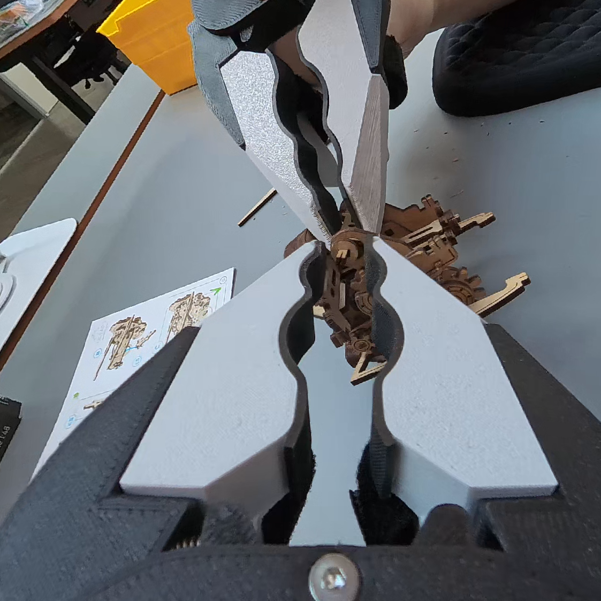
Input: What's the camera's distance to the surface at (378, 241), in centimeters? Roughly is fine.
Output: Close to 13 centimeters.
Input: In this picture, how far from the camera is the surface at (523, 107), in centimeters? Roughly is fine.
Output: Estimated at 26 centimeters.
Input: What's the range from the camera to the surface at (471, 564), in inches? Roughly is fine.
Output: I'd estimate 2 inches.
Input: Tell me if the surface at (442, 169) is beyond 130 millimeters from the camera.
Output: yes
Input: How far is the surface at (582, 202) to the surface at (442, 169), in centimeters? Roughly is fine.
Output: That's roughly 9 centimeters.
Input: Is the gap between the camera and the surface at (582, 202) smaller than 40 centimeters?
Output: yes
